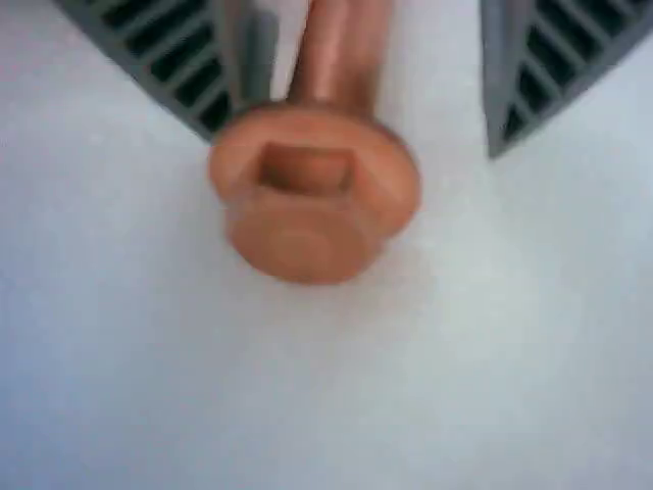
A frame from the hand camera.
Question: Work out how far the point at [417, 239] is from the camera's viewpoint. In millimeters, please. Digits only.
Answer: 118

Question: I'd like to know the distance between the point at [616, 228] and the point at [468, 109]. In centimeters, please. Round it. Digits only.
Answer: 5

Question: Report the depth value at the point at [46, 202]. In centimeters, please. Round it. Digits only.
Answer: 12

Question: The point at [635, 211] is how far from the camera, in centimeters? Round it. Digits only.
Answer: 11

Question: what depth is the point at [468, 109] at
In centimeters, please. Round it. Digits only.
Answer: 10

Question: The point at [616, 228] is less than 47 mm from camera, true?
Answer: no

